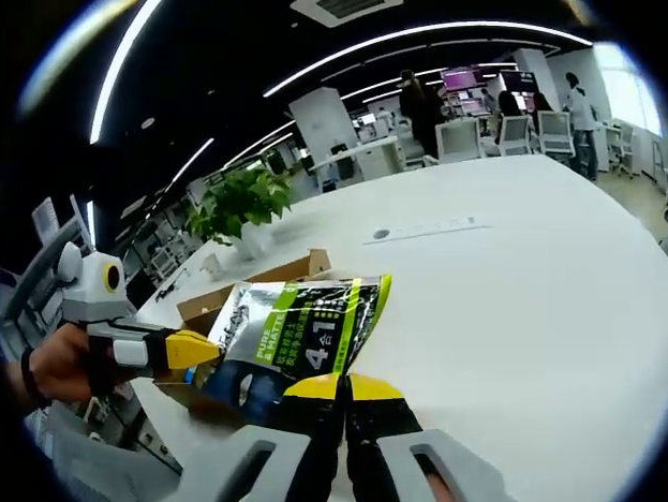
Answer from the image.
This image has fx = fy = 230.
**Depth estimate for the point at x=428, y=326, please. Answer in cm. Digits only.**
26.1

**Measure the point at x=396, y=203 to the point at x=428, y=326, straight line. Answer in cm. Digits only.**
48.2

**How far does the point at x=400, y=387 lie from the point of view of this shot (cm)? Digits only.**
20.6

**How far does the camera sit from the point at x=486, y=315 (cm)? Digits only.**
22.9

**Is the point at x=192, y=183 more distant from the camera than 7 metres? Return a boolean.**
False

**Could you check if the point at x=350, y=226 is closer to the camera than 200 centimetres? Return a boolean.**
True

